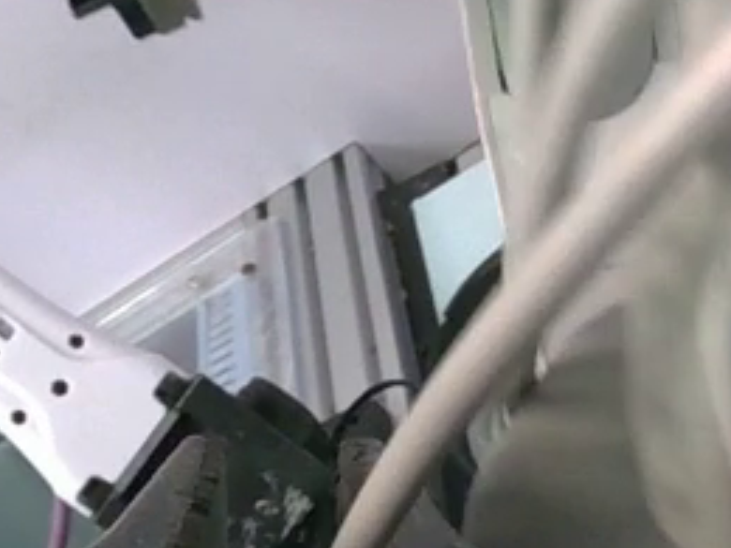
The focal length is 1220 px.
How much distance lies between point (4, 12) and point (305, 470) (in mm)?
353

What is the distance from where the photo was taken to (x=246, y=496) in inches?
17.47

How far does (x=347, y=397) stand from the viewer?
2.051 feet

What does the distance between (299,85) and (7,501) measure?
1.050 feet

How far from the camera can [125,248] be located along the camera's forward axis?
792 millimetres

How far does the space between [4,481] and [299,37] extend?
1.123 ft

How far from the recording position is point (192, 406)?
1.452ft

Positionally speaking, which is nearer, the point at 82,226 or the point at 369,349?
the point at 369,349

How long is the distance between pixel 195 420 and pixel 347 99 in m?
0.337

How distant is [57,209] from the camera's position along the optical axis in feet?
2.501

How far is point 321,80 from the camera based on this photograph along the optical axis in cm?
72.6

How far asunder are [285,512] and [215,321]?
293 mm

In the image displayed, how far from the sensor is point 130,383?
1.465 feet

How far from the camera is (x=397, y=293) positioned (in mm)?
661

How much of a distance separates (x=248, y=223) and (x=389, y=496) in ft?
2.188

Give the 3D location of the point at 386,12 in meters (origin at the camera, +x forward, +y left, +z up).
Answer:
(0.702, -0.011, 0.149)

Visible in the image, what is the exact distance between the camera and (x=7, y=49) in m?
0.681

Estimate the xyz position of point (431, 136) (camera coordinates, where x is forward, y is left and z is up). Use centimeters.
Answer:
(76.4, -4.0, 8.5)

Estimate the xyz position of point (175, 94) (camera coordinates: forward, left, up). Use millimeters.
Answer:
(719, 114, 107)
